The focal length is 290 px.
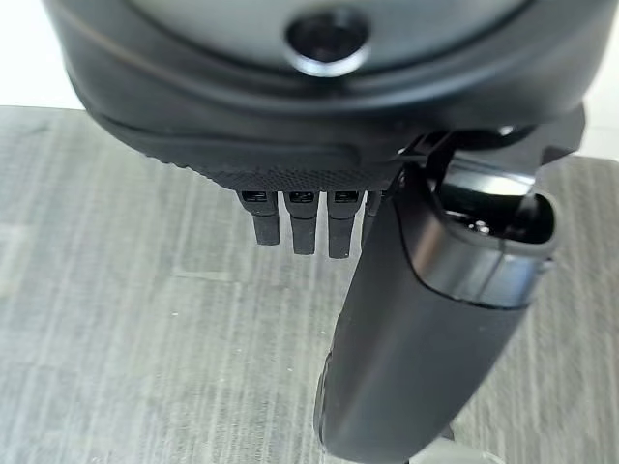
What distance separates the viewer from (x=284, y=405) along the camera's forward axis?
0.499 meters

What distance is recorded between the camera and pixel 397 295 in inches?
2.15

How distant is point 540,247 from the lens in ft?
0.161

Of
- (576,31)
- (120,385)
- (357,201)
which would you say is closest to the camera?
(576,31)

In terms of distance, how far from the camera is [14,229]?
0.578m

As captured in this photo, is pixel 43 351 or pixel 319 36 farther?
pixel 43 351

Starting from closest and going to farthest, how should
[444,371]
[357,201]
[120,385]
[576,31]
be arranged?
[576,31] → [444,371] → [357,201] → [120,385]

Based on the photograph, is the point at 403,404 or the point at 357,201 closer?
the point at 403,404

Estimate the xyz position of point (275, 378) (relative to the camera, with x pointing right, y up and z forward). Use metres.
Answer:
(-0.080, -0.230, 0.509)

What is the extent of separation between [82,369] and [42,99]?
617mm

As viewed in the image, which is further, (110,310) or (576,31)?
(110,310)

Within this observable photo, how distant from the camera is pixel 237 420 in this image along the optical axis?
0.490m

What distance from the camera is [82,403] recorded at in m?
0.495

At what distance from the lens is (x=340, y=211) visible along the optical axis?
13.9cm

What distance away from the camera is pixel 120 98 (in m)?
0.049

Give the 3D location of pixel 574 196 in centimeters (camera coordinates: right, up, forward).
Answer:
(52.2, 10.1, 60.0)

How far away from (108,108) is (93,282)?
25.02 inches

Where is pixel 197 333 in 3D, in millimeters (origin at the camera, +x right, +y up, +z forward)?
(-220, -156, 524)

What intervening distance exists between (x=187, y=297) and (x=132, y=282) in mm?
109

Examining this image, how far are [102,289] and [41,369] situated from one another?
16.3 cm

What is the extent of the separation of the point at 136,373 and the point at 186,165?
1.887 ft

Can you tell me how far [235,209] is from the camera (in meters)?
0.588

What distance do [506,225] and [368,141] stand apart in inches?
1.24
